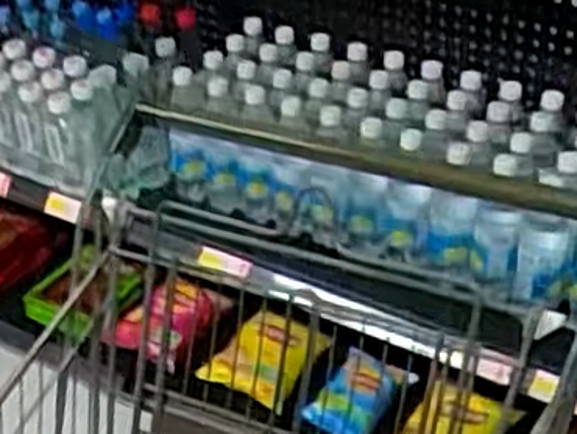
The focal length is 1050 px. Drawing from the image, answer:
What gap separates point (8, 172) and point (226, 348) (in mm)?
453

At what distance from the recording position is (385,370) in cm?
172.8

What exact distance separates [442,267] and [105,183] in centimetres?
55.6

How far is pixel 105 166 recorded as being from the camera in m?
1.64

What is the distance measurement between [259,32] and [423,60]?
26.0 cm

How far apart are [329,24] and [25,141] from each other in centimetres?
50.2

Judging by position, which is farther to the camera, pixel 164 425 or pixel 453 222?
pixel 453 222

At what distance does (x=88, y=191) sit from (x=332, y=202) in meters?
0.41

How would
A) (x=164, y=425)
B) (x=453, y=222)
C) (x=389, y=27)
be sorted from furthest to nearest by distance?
(x=389, y=27) > (x=453, y=222) > (x=164, y=425)

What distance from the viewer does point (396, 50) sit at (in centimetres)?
162.6

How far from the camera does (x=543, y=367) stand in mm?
1361

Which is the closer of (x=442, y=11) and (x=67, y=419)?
(x=67, y=419)

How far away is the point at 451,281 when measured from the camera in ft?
4.65

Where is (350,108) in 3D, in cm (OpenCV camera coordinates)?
(9.0, -15.6, 155.8)

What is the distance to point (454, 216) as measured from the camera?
1.42m

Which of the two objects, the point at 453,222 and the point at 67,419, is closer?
the point at 67,419

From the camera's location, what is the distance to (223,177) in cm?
157.7

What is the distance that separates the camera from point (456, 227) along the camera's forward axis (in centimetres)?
142.2

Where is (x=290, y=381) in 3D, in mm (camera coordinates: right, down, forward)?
(4, 268, 1699)

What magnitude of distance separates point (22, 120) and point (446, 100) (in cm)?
64.3

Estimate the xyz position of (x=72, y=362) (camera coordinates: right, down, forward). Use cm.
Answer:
(-21.7, 14.6, 104.4)

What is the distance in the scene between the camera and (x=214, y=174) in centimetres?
159.2

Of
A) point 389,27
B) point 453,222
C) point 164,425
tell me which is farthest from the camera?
point 389,27
